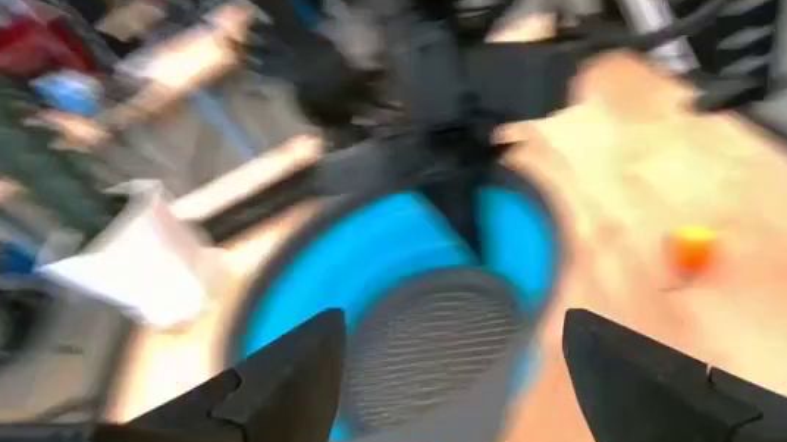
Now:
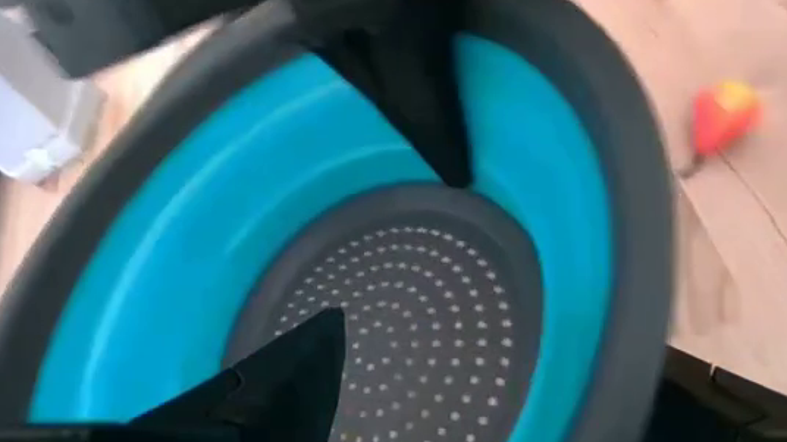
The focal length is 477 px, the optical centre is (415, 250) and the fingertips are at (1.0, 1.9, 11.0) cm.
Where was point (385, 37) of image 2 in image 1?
[449, 184]
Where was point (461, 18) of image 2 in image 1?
[482, 179]
